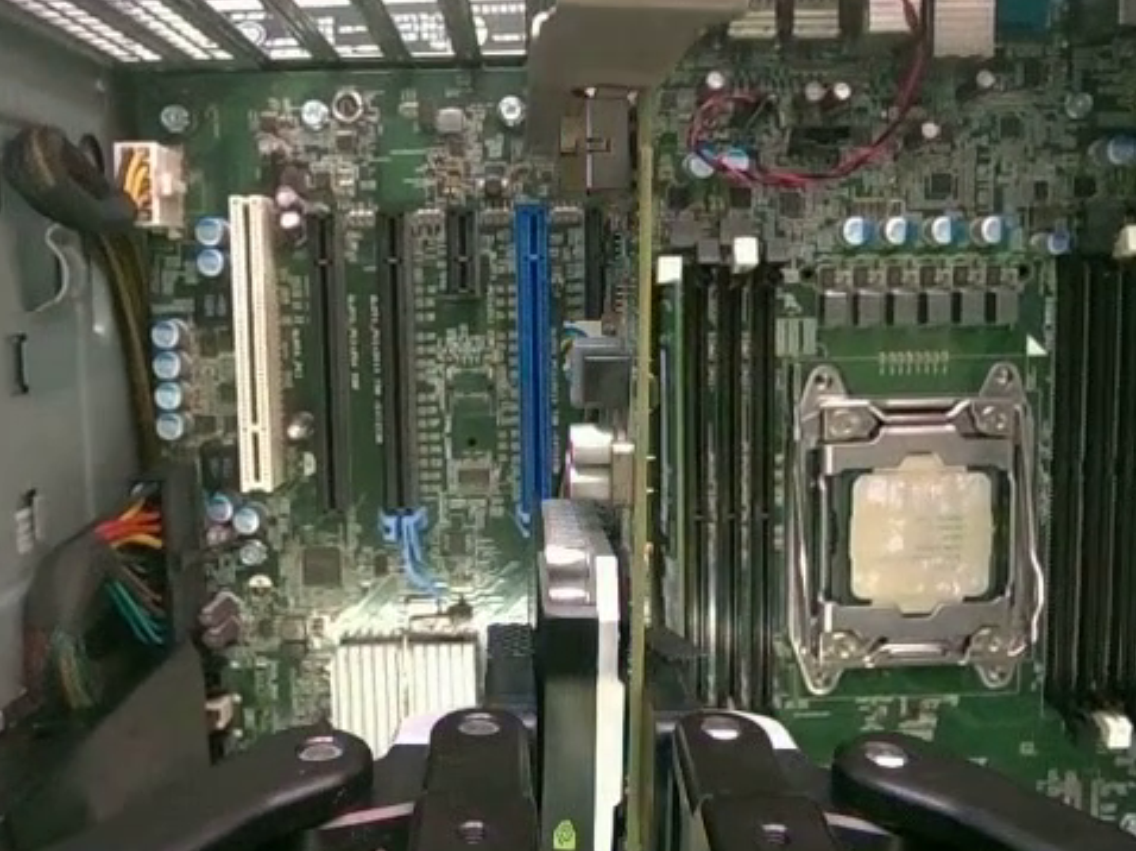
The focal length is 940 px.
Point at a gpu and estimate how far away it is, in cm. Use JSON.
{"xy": [578, 576], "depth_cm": 13.1}
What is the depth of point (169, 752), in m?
0.247
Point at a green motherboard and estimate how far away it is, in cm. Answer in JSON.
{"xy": [426, 374], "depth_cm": 28.5}
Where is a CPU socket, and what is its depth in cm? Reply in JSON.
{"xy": [918, 526], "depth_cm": 28.3}
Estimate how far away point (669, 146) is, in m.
0.281
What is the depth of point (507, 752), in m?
0.100
